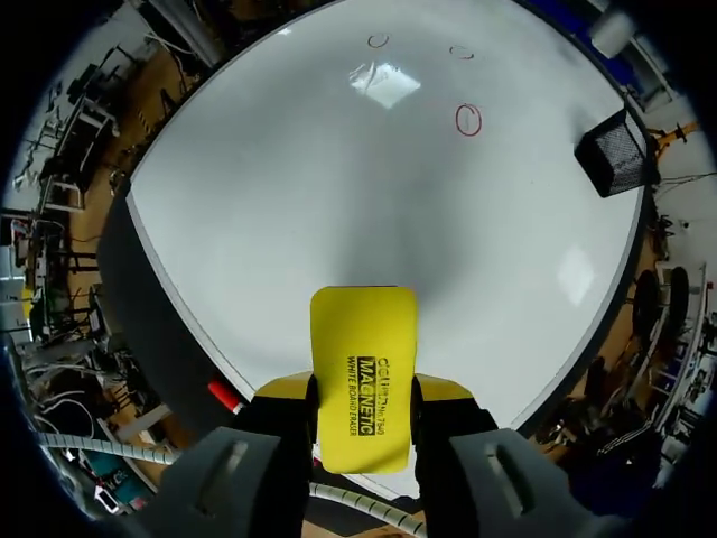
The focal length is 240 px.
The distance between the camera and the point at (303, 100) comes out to 18.5 cm.
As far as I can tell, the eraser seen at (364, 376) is 10.0 cm from the camera.
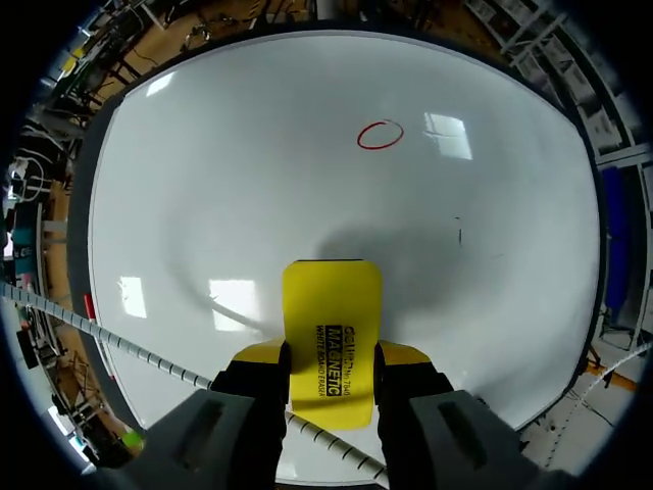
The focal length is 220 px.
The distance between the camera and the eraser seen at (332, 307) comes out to 10.0 cm.
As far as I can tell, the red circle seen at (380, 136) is 15.3 cm from the camera.
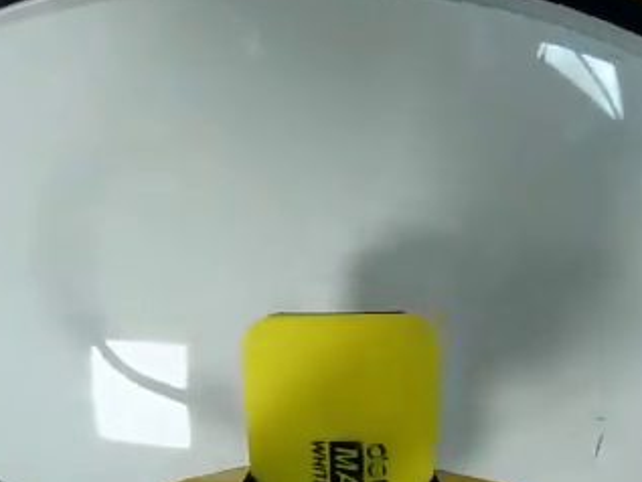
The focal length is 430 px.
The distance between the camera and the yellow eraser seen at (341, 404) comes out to 9.7 cm.
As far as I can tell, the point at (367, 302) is 17.8 cm from the camera.
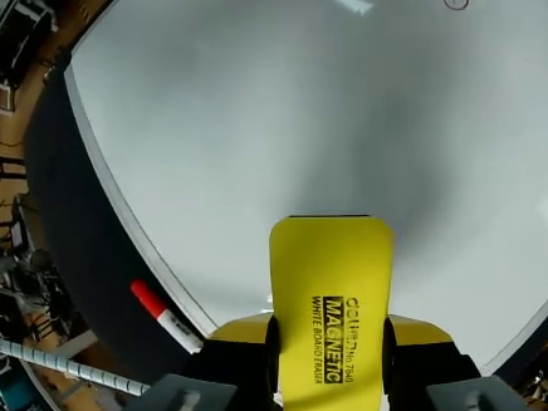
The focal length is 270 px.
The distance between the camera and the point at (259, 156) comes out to 17.7 cm.
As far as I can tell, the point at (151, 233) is 20.0 cm from the camera.
